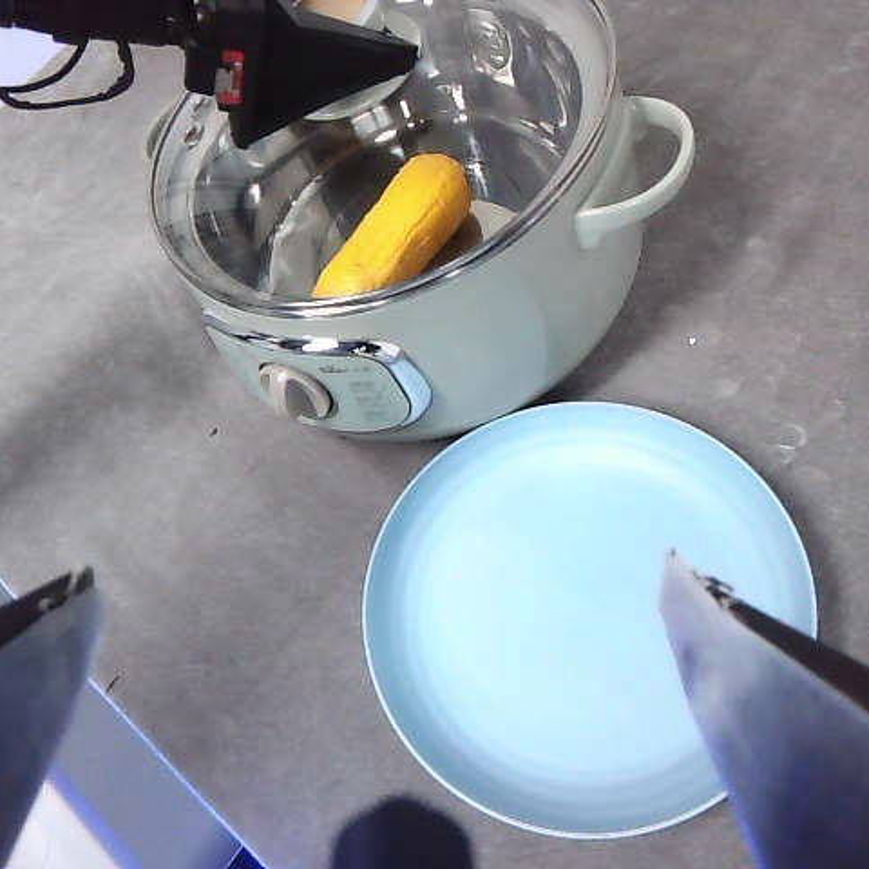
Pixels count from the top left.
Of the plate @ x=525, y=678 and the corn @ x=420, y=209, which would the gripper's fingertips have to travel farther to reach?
corn

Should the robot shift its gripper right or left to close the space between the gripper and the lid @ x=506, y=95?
right

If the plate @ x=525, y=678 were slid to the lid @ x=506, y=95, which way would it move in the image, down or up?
up

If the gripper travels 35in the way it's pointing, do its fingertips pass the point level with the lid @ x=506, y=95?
Yes.

